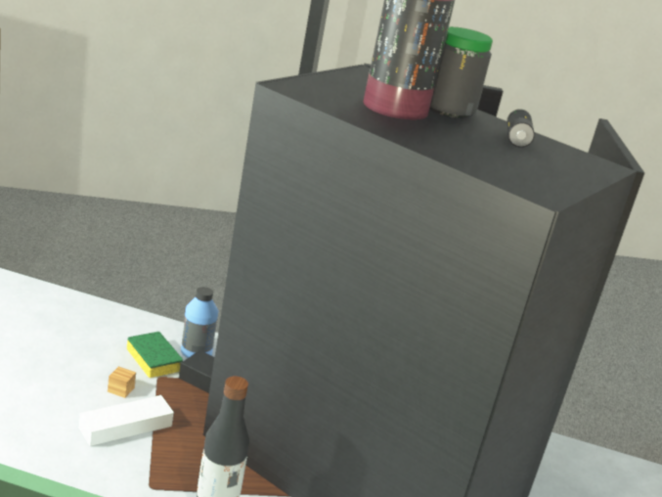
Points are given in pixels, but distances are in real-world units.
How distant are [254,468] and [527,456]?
1.351 feet

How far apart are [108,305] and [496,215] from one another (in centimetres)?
95.6

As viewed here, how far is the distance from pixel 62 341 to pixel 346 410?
61.9 cm

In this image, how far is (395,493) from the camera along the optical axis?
49.02 inches

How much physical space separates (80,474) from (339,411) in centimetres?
39.7

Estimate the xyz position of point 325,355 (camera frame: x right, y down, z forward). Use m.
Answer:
(-0.008, 0.147, 1.261)

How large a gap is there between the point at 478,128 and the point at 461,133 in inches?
1.75

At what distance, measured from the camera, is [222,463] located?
48.84 inches

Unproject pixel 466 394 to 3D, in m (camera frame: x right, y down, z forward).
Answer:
(0.167, 0.180, 1.130)

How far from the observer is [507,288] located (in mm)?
1056

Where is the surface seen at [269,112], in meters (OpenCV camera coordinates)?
(-0.081, -0.179, 1.212)

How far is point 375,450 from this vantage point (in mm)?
1248

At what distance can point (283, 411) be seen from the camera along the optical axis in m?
1.34

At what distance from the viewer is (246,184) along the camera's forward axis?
127.0 centimetres

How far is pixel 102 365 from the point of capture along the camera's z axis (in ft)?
5.21

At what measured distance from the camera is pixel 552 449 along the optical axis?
1606mm

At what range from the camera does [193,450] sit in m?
1.43

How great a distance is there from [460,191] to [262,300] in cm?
37.5
